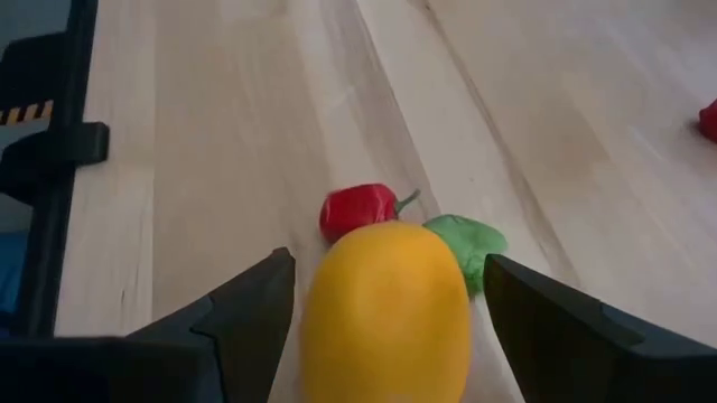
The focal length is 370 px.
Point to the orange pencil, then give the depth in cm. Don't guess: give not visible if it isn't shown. not visible
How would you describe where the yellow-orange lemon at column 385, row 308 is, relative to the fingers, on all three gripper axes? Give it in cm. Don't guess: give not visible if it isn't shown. Travel 0.4cm to the left, 0.7cm down and 1.2cm back.
